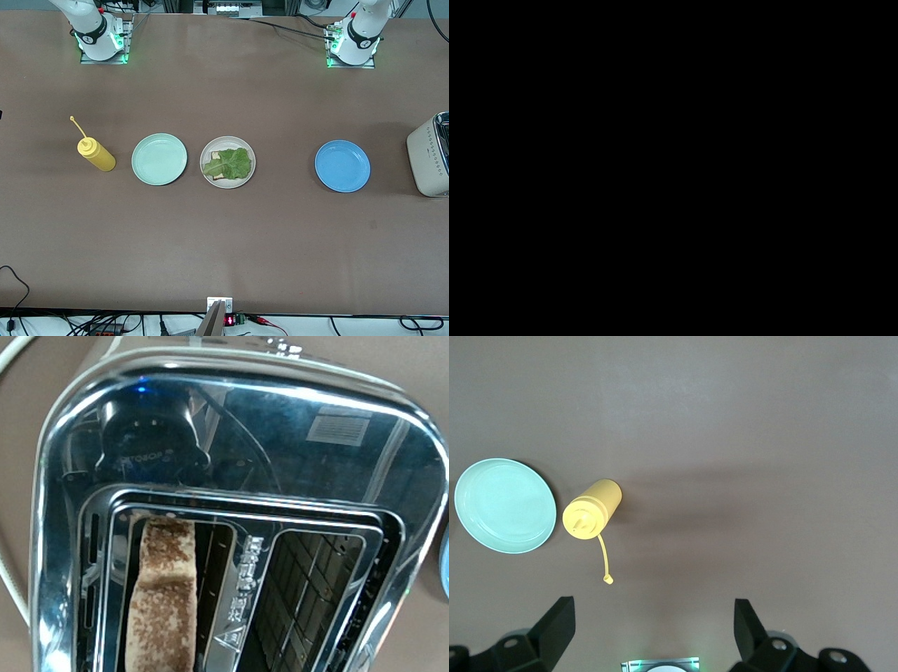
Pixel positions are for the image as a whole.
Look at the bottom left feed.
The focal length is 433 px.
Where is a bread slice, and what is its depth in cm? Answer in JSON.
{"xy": [164, 622], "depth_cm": 12.7}
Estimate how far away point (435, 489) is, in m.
0.155
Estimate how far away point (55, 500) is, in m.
0.139
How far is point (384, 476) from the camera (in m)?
0.149
